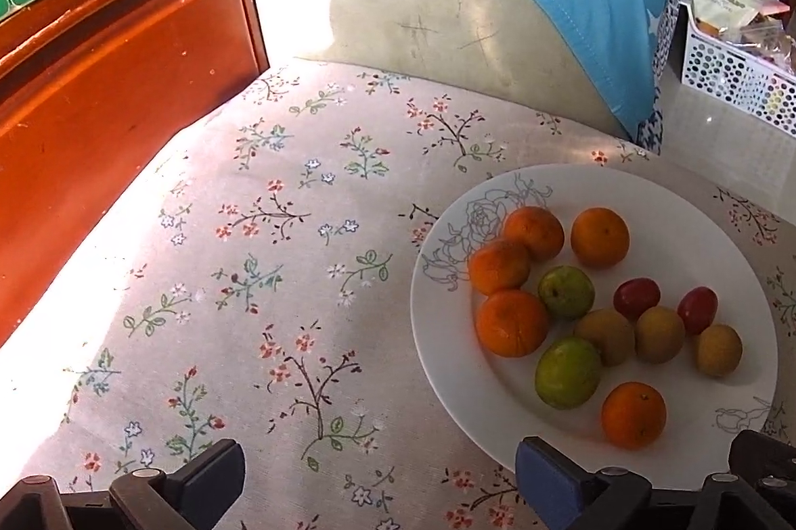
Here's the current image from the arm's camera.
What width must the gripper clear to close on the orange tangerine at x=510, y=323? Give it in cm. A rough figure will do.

4 cm

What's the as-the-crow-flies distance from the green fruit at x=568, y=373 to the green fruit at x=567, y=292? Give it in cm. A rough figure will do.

4 cm

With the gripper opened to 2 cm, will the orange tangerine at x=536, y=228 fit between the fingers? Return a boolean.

False

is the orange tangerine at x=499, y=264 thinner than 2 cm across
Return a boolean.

False

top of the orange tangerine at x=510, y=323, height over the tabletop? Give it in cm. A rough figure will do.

3 cm

